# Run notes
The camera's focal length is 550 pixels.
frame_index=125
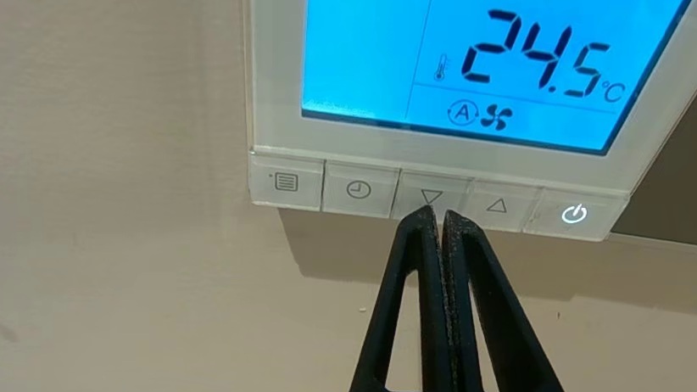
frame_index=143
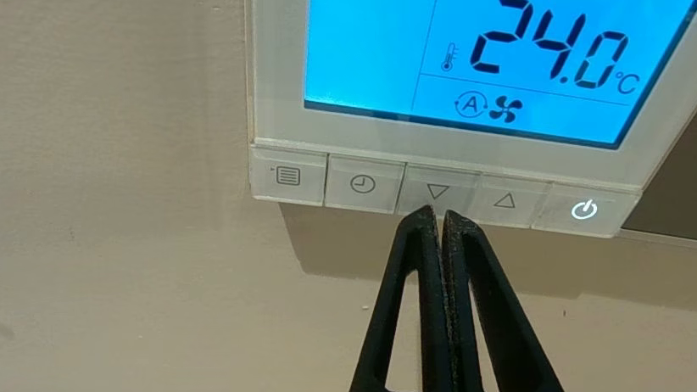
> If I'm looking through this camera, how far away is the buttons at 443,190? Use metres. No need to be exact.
About 0.12 m from the camera.
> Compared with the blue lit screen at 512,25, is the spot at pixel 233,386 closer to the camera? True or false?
false
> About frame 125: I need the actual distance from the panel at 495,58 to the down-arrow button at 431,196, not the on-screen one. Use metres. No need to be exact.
Estimated: 0.03 m.
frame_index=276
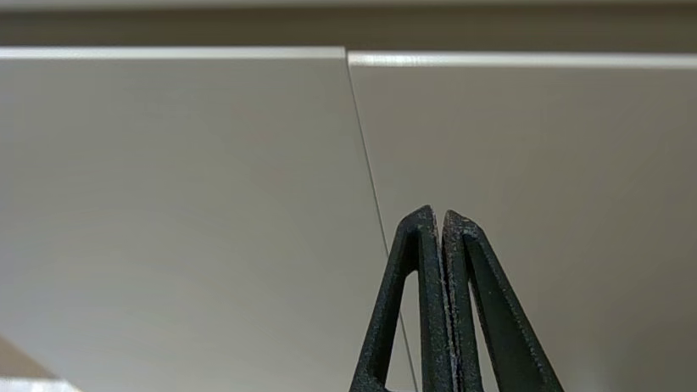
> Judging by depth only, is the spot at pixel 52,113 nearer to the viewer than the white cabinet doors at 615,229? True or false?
false
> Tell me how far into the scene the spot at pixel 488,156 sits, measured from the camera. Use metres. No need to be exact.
Its depth is about 0.31 m.
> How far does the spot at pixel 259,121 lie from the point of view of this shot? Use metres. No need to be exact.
Around 0.34 m.
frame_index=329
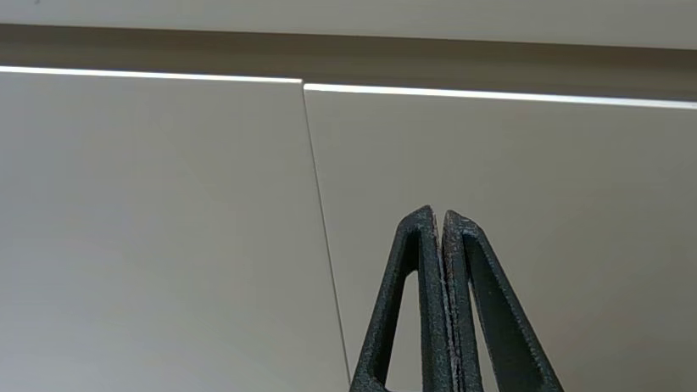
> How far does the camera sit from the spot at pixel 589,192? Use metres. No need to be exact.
0.31 m from the camera.
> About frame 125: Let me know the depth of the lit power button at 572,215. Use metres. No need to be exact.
The depth is 0.12 m.
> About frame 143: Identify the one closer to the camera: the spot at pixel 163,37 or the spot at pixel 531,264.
Going with the spot at pixel 163,37.
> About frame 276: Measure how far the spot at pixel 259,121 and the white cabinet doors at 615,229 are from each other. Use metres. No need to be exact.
About 0.22 m.
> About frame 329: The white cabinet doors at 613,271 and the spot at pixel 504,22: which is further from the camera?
Farther: the white cabinet doors at 613,271
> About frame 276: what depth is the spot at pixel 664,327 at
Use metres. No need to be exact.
0.38 m.
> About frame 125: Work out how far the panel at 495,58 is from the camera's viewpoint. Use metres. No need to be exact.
Its depth is about 0.10 m.
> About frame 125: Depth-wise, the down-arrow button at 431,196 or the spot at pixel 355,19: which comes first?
The spot at pixel 355,19, by the look of it.
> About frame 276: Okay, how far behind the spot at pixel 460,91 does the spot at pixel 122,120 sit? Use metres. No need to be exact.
Roughly 0.08 m.
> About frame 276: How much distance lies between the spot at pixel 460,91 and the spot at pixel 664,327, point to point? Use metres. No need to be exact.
About 0.25 m.
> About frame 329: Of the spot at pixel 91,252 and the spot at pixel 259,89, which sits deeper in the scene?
The spot at pixel 91,252.
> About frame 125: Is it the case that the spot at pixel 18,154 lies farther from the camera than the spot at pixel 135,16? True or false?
true
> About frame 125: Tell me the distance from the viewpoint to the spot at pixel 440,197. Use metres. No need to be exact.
Looks like 0.12 m.
